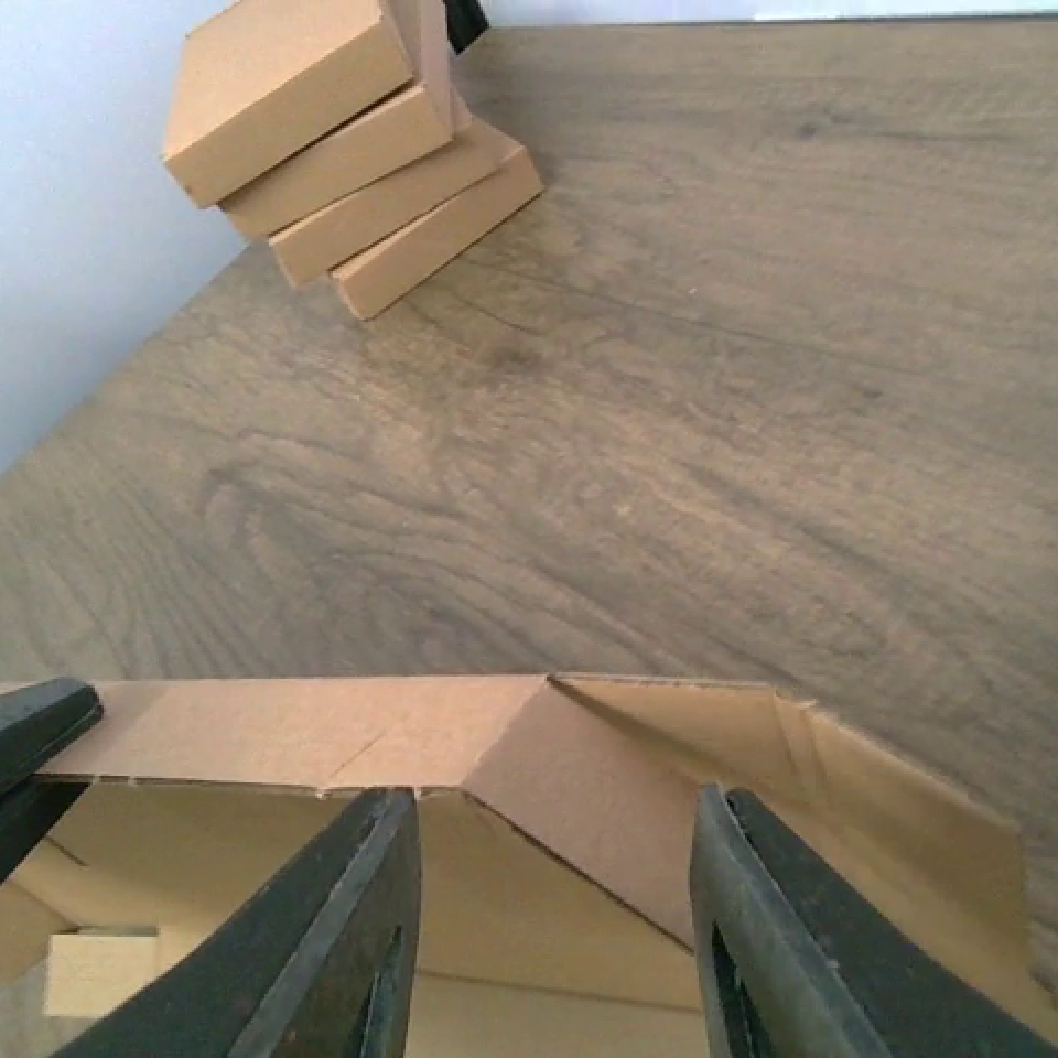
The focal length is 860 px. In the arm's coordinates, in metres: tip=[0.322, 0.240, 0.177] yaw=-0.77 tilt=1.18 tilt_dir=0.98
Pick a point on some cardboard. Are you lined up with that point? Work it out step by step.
Cardboard: pixel (276, 71)
Where the gripper would land, going straight down: (626, 904)
Offset right in the image ≈ -0.159 m
Offset up in the image ≈ 0.415 m
Image right, in the arm's axes = (cos(yaw), sin(yaw)) = (cos(-0.77), sin(-0.77)) = (0.718, -0.696)
Image up, in the arm's axes = (-sin(yaw), cos(yaw)) = (0.696, 0.718)
Move = offset right · image right + offset up · image up = -0.159 · (0.718, -0.696) + 0.415 · (0.696, 0.718) = (0.175, 0.409) m
New position = tip + move = (0.322, 0.240) + (0.175, 0.409) = (0.497, 0.649) m
Distance to move = √(0.175² + 0.409²) = 0.445 m
Lined up (within 0.02 m)? 0.445 ≥ 0.02, so no
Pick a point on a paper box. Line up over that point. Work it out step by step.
Paper box: pixel (375, 276)
Where the gripper would land, going straight down: (626, 904)
Offset right in the image ≈ -0.167 m
Offset up in the image ≈ 0.396 m
Image right, in the arm's axes = (cos(yaw), sin(yaw)) = (cos(-0.77), sin(-0.77)) = (0.718, -0.696)
Image up, in the arm's axes = (-sin(yaw), cos(yaw)) = (0.696, 0.718)
Move = offset right · image right + offset up · image up = -0.167 · (0.718, -0.696) + 0.396 · (0.696, 0.718) = (0.156, 0.401) m
New position = tip + move = (0.322, 0.240) + (0.156, 0.401) = (0.478, 0.641) m
Distance to move = √(0.156² + 0.401²) = 0.430 m
Lined up before moving (within 0.02 m)? 0.430 ≥ 0.02, so no
